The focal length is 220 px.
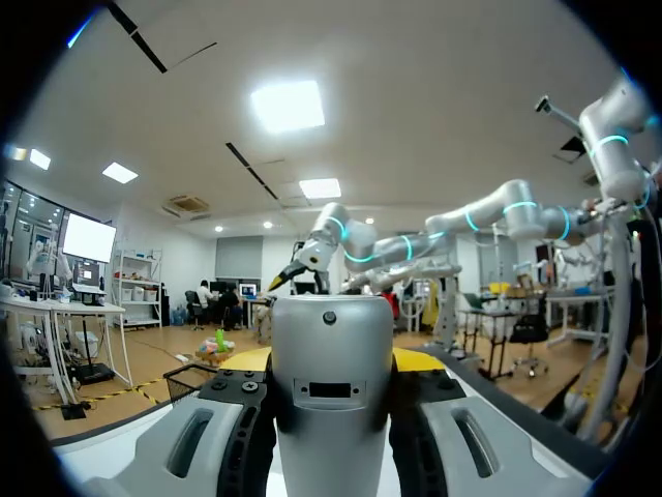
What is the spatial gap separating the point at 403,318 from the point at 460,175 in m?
3.127

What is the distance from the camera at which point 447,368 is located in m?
0.512

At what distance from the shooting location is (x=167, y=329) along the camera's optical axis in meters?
3.295

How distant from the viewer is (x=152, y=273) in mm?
3615

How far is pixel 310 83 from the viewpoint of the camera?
1.357 m

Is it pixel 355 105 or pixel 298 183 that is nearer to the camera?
pixel 355 105

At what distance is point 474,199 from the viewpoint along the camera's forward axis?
3525 mm

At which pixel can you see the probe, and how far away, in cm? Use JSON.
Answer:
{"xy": [331, 384], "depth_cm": 7.0}

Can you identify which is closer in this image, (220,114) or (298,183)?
(220,114)

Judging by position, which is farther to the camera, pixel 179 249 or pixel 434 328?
pixel 179 249

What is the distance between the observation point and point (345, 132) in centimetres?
211.6

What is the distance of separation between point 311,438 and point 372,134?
8.385 feet

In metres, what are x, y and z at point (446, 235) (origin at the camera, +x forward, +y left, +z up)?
(0.735, -0.406, 0.076)

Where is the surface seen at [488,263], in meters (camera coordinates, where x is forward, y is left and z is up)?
(4.271, -3.598, -0.175)

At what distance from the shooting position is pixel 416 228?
510.3 centimetres

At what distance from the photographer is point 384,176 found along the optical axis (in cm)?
308.3

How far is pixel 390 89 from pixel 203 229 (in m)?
5.023

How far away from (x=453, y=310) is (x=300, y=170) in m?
2.653
